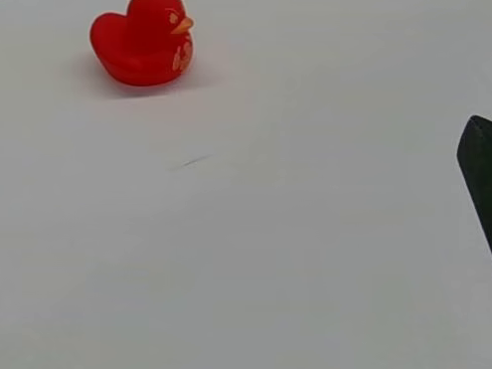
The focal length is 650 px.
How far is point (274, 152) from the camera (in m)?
0.274
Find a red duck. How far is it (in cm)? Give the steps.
Location: (142, 39)
Edge pixels: (104, 68), (187, 17)
Span in pixels = sqrt((187 - 104)^2 + (68 - 17)^2) = 97 px
Real span ≈ 4.6 cm
Distance from the camera = focal length * real span / span in pixels = 650 * 4.6 / 97 = 30.8 cm
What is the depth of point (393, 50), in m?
0.326
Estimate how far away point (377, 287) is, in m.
0.218
